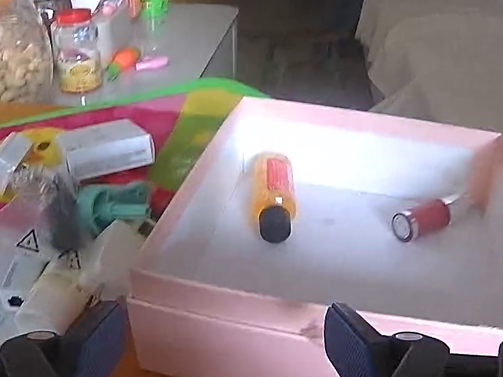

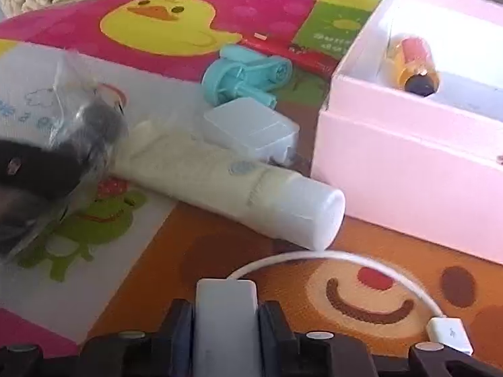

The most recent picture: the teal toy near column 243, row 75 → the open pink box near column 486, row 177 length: 15.9 cm
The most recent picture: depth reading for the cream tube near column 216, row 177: 22.0 cm
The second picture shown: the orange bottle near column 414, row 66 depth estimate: 30.7 cm
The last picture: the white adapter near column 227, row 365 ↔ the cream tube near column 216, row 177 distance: 11.9 cm
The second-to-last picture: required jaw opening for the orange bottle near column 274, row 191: 3.4 cm
